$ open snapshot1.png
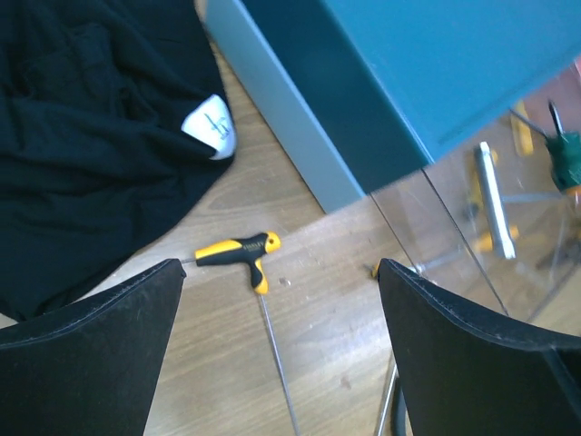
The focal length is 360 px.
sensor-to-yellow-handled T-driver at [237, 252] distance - 317 millimeters.
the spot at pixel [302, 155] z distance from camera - 334 millimeters.
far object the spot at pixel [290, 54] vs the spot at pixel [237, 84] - The spot at pixel [237, 84].
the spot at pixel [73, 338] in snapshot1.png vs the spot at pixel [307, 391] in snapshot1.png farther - The spot at pixel [307, 391] in snapshot1.png.
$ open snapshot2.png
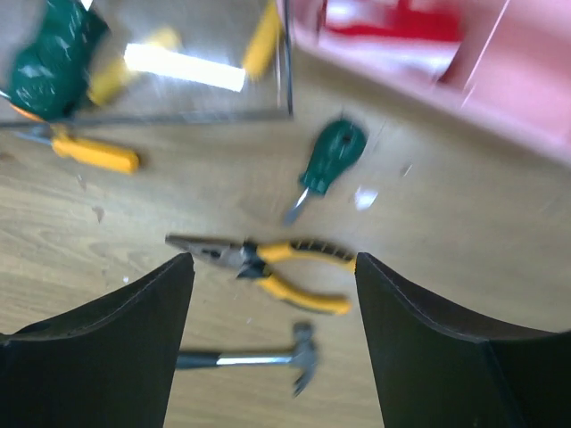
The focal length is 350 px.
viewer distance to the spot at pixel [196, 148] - 283 millimeters.
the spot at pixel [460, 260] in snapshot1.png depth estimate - 411 millimeters.
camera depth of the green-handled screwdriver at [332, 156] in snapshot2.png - 248 millimeters.
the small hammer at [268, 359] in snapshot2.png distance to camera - 310 millimeters.
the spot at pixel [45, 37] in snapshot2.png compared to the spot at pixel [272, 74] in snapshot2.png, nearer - The spot at pixel [45, 37] in snapshot2.png.
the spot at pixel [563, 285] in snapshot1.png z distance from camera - 454 millimeters.
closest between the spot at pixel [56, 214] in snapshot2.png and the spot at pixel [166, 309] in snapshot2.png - The spot at pixel [166, 309] in snapshot2.png.
